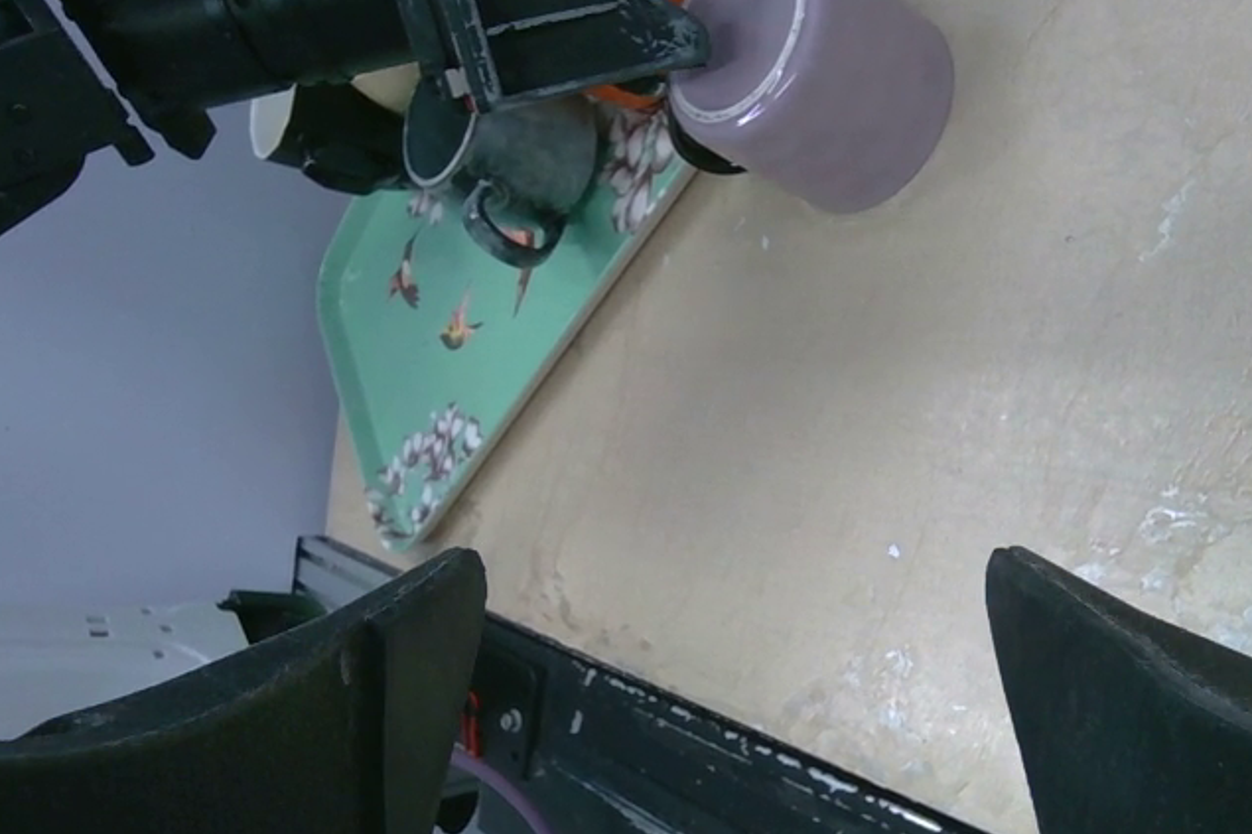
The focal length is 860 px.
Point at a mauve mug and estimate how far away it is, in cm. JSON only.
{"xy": [817, 99], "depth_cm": 31.0}
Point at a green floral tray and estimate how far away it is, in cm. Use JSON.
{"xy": [452, 326], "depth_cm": 60.9}
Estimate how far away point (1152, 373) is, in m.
0.293
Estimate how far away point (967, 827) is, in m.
0.329
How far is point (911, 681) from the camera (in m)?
0.349
